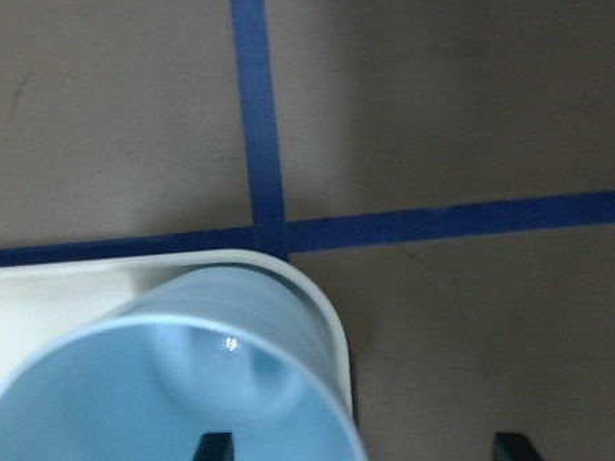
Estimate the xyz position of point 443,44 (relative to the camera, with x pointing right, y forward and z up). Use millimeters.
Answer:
(40, 183, 55)

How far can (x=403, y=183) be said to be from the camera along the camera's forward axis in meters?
0.19

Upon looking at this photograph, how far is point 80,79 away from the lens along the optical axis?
18.6 cm

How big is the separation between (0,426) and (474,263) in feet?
0.44

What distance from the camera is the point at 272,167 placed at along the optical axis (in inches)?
7.50

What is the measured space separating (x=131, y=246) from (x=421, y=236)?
3.53 inches

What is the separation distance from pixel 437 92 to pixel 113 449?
0.14 metres

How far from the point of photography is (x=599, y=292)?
19.6 cm

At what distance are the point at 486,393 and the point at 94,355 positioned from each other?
0.399 ft

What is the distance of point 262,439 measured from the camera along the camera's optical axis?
193 mm

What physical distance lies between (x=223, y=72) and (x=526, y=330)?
4.85 inches

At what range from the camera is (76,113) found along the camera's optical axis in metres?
0.19

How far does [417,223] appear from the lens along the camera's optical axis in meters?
0.19

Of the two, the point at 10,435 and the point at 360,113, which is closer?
the point at 10,435

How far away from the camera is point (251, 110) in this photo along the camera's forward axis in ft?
0.62

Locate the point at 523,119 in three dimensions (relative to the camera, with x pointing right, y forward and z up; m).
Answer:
(0.065, 0.187, 0.033)

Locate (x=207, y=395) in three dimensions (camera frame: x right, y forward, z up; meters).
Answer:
(-0.032, 0.201, -0.052)

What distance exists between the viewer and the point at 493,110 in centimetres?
18.7

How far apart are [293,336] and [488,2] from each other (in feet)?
0.37

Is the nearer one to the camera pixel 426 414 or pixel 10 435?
pixel 10 435
